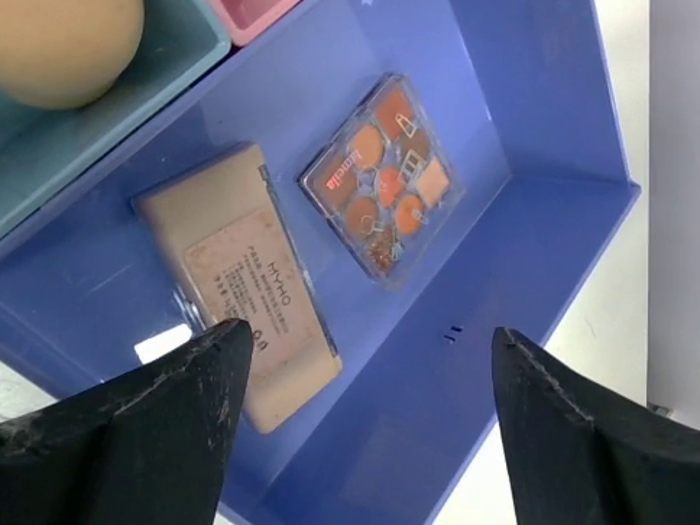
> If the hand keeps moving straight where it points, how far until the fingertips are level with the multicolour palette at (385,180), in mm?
approx. 106 mm
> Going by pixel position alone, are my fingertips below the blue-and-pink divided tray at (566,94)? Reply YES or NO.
YES
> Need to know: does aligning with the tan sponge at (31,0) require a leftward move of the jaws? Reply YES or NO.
YES
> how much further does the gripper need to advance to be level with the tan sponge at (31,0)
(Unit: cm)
approx. 1.8 cm
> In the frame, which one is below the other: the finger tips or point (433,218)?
the finger tips
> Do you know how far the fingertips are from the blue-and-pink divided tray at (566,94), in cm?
approx. 17.2 cm
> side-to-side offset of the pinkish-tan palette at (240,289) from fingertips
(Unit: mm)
47 mm to the left
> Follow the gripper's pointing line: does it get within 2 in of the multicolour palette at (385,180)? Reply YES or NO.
YES
